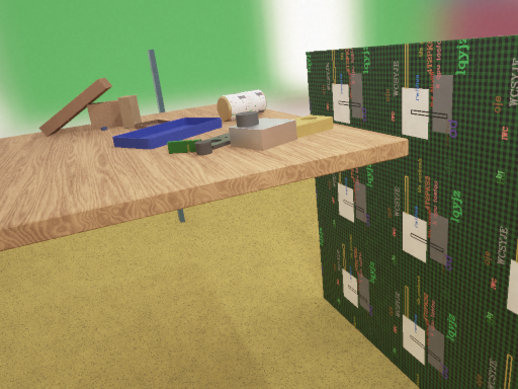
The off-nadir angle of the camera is 71 deg.
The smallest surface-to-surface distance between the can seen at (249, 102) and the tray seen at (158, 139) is 47 mm.
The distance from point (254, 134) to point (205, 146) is 91 mm.
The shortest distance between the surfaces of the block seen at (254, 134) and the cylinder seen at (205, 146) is 42 mm.
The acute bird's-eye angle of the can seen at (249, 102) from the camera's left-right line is 37 deg.
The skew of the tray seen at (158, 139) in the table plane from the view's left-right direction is 53 deg.
